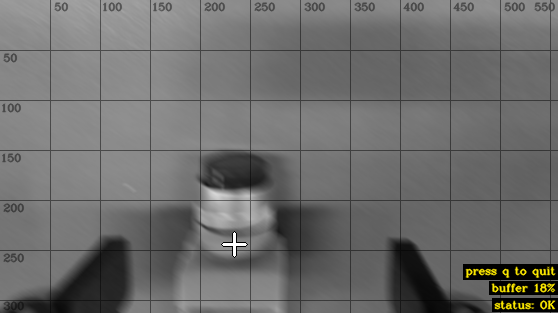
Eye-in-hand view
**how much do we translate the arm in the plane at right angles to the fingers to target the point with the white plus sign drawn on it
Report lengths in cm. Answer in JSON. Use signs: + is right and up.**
{"right_cm": -0.8, "up_cm": 1.2}

